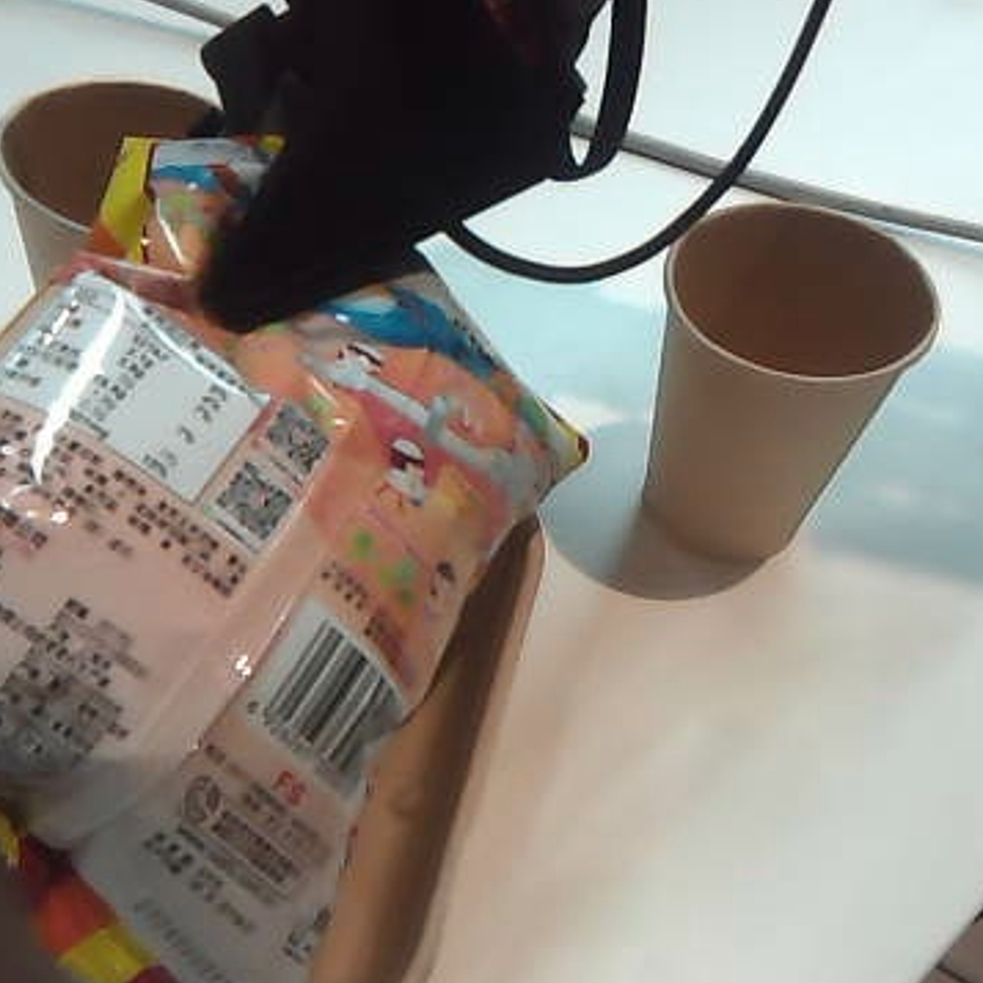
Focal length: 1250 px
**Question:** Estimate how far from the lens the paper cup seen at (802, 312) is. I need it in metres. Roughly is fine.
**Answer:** That's 0.39 m.

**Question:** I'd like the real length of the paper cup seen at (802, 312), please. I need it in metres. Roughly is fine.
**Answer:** close to 0.11 m

